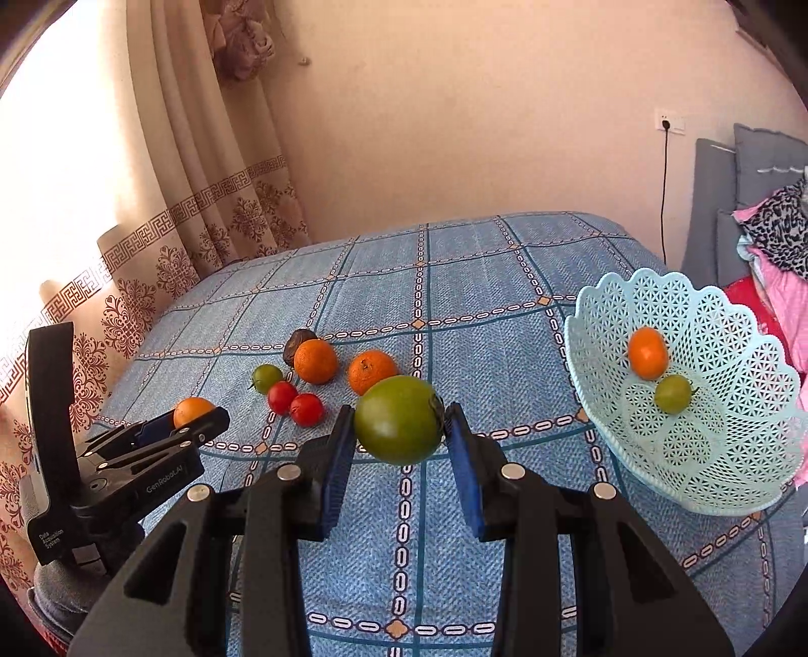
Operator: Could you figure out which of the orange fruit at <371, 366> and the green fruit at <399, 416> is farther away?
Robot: The orange fruit.
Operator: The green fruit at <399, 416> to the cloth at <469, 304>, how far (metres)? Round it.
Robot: 0.23 m.
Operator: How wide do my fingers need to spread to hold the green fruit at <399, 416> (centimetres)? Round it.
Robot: 3 cm.
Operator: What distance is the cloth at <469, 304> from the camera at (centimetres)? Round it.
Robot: 31 cm.
